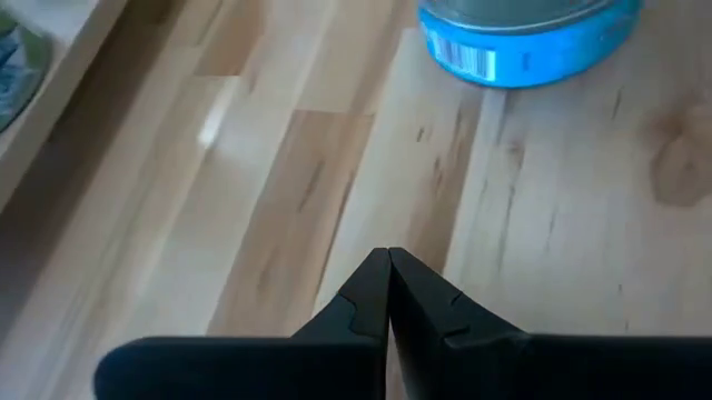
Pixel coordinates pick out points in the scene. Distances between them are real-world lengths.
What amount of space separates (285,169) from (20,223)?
186 mm

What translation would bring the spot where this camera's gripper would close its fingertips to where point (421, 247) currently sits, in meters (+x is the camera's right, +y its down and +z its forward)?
(0.013, -0.003, 0.023)

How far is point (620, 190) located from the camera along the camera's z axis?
117 millimetres

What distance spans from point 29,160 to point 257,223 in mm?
126

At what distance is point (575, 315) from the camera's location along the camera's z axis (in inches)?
4.29

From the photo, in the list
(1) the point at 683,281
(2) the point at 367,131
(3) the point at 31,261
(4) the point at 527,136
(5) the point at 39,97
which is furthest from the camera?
(3) the point at 31,261

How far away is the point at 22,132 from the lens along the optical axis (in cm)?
17.6

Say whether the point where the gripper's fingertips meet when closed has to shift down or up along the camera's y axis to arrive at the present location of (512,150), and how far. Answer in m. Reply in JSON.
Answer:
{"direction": "up", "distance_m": 0.039}

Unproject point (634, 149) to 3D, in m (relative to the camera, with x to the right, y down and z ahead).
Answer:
(0.093, -0.018, 0.120)

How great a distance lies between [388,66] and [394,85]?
0.039 ft

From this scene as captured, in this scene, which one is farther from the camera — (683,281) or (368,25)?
(368,25)

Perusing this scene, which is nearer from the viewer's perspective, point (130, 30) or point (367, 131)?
point (367, 131)

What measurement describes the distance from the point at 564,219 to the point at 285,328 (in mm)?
108

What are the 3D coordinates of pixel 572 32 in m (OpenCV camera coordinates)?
(0.070, -0.056, 0.117)

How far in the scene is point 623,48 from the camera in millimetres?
133

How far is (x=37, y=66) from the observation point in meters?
0.179

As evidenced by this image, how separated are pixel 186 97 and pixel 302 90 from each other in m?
0.079

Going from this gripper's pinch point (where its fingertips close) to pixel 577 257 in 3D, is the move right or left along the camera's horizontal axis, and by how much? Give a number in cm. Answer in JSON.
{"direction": "right", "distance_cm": 6.0}

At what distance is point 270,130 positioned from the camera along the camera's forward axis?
0.178 metres

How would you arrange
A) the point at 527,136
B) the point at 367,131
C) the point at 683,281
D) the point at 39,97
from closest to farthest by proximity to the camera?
the point at 683,281, the point at 527,136, the point at 367,131, the point at 39,97

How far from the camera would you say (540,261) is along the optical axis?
11.7 centimetres

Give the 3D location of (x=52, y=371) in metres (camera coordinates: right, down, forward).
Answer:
(-0.146, 0.081, 0.171)

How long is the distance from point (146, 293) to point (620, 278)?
7.48 inches

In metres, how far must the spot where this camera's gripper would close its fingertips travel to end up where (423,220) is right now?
0.032

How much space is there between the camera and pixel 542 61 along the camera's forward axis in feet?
0.411

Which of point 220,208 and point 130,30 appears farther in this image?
point 130,30

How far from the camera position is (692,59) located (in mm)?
124
